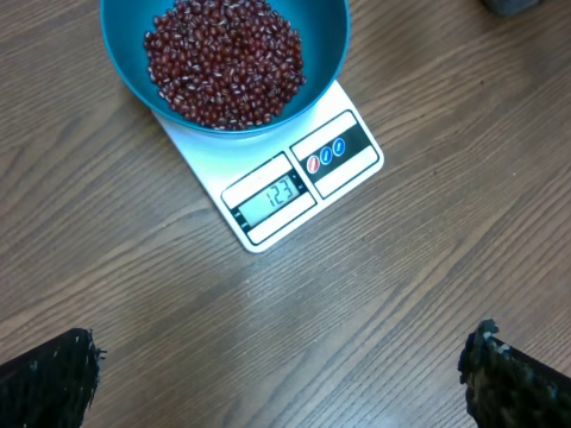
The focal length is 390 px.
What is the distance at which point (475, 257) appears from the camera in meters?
0.372

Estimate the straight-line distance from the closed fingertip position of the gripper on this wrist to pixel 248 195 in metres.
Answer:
0.241

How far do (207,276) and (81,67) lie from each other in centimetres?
21.8

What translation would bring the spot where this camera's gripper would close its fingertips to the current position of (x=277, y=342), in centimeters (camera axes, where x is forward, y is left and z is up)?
(24.3, 0.6, -7.9)

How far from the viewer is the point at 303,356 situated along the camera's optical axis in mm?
340

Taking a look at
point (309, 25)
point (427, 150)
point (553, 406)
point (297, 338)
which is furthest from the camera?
point (427, 150)

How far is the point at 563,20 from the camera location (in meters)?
0.417

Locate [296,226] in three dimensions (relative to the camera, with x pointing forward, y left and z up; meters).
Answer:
(0.338, -0.010, -0.011)

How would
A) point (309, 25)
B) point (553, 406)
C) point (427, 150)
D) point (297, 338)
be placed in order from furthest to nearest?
point (427, 150) → point (297, 338) → point (309, 25) → point (553, 406)

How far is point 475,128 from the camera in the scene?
1.272 feet

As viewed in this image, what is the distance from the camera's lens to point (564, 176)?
39.5cm

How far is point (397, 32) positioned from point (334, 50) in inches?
5.76

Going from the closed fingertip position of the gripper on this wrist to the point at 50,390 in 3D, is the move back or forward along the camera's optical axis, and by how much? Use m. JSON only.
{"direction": "back", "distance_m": 0.017}

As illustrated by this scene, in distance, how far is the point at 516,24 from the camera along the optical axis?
16.09 inches

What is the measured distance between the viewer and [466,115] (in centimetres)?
38.8

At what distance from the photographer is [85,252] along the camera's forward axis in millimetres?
325

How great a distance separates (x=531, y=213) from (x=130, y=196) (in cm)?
38.5

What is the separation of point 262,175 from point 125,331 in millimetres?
174

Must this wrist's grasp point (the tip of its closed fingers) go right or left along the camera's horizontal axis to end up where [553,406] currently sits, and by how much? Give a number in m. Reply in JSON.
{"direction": "right", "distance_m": 0.047}

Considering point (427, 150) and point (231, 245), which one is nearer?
point (231, 245)

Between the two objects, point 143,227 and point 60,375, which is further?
point 143,227

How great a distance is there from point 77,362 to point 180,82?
0.253 meters

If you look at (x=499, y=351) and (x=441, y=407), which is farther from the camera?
(x=441, y=407)

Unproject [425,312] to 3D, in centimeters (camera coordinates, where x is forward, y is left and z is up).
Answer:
(35.9, -13.0, -9.1)

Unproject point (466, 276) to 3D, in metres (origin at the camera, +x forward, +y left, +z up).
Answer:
(0.369, -0.174, -0.060)

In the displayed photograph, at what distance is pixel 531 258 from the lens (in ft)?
1.247

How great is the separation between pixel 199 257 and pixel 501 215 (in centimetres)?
29.5
